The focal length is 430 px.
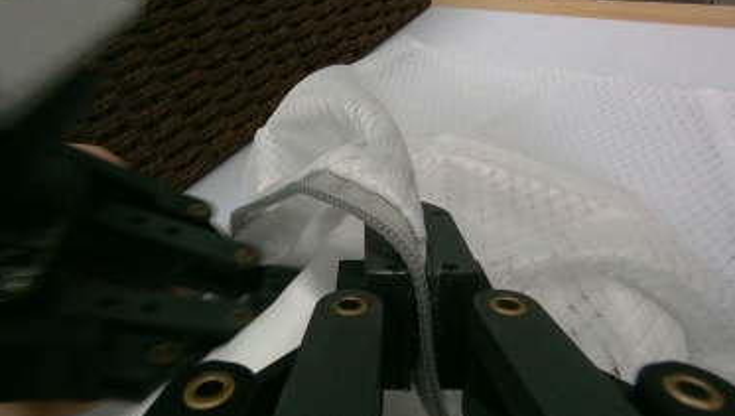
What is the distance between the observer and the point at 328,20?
0.34 meters

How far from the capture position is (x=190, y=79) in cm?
27.0

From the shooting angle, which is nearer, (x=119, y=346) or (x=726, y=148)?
(x=119, y=346)

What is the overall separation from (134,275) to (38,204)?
37 millimetres

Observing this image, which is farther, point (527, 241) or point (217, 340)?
point (527, 241)

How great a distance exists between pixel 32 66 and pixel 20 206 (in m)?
0.04

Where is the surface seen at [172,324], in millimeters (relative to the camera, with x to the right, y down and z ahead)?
(-53, 31, 115)

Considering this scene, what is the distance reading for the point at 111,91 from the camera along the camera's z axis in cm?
24.0

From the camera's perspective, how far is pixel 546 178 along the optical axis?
9.27 inches

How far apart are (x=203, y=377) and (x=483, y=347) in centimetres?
4.1

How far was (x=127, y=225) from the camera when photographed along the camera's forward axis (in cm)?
12.7

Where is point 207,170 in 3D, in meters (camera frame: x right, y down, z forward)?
(-0.112, -0.026, 0.301)

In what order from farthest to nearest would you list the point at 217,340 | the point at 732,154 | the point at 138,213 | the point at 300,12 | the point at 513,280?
1. the point at 300,12
2. the point at 732,154
3. the point at 513,280
4. the point at 138,213
5. the point at 217,340

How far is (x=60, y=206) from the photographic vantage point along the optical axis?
4.42 inches

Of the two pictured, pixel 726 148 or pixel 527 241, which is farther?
pixel 726 148

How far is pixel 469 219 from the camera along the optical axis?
0.22 meters

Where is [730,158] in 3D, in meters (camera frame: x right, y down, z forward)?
(0.194, -0.026, 0.227)

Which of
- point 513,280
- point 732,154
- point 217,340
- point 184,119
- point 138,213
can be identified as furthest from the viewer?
point 184,119

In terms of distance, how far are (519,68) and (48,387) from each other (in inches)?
13.29

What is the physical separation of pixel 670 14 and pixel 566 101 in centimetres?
16.6

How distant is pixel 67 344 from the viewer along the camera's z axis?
10.0 centimetres

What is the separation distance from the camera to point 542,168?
0.24m

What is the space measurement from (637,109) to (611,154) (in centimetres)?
5.0
